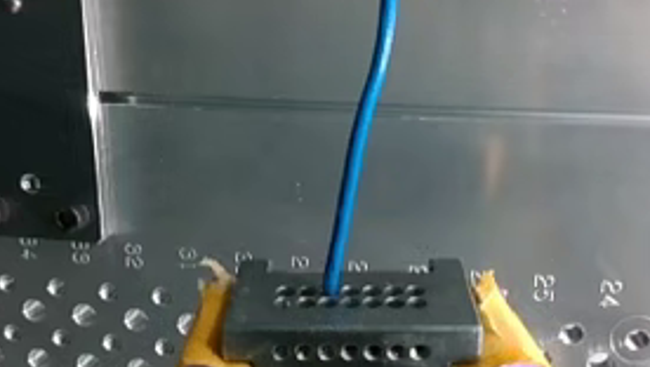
In this image, which is closer: pixel (493, 314) or pixel (479, 156)? Use a full sentence.
=> Comparing how far pixel (493, 314) and pixel (479, 156) are from the camera, the nearer is pixel (493, 314).
Distance of pixel (48, 104) relative to pixel (330, 335) in millimetres? Use a full sentence.
=> Measured point to point, pixel (330, 335) and pixel (48, 104) are 170 millimetres apart.
Along the viewing direction, how far away is pixel (48, 104) in millimetres? Use a full sentence.
=> The image puts pixel (48, 104) at a depth of 238 millimetres.
What's the distance between pixel (498, 238) and pixel (479, 156) in millimetres? Use a full sentence.
=> In the real scene, pixel (498, 238) and pixel (479, 156) are separated by 27 millimetres, point to point.
Next, the distance between pixel (295, 241) and pixel (425, 24). Measure in millimetres. Use a full sentence.
=> The Euclidean distance from pixel (295, 241) to pixel (425, 24) measures 81 millimetres.
Is pixel (295, 241) or is pixel (330, 335) the farther one from the camera? Use a full sentence.
=> From the camera's viewpoint, the farther of pixel (295, 241) and pixel (330, 335) is pixel (295, 241).
